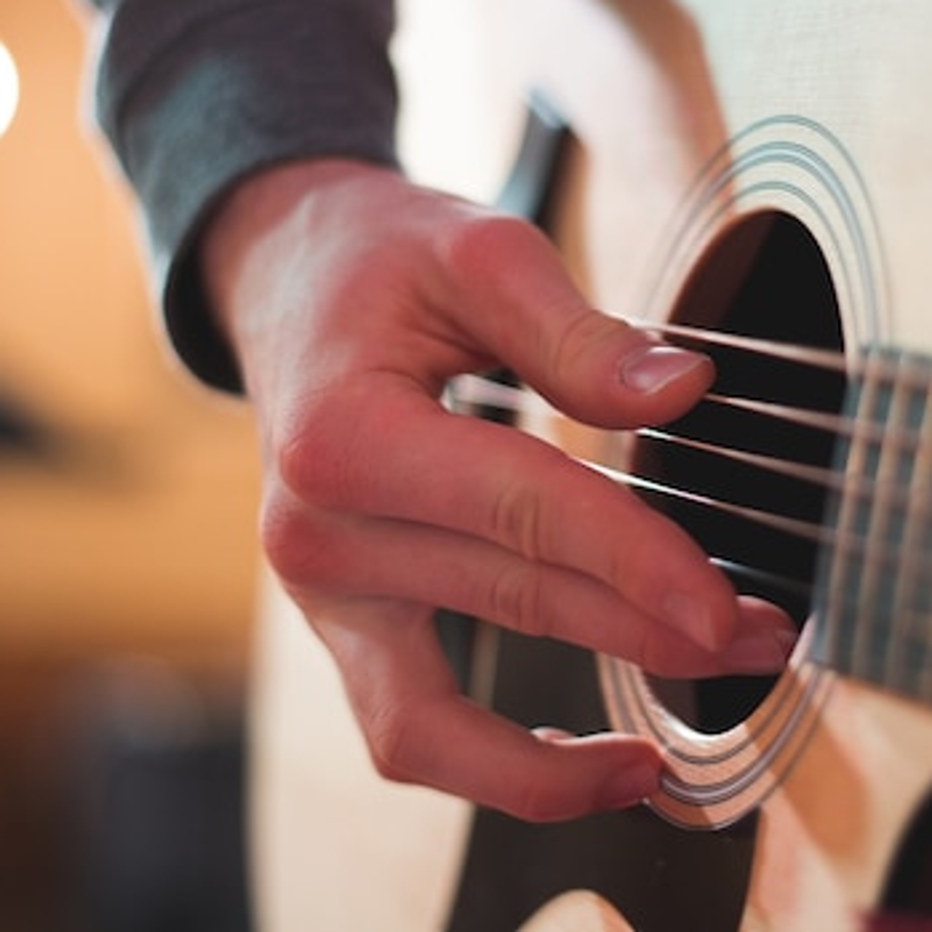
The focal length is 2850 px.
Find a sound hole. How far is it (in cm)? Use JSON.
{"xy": [754, 551], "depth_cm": 55.3}
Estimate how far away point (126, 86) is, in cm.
63.7
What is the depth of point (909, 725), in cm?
45.4
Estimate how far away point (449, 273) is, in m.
0.536
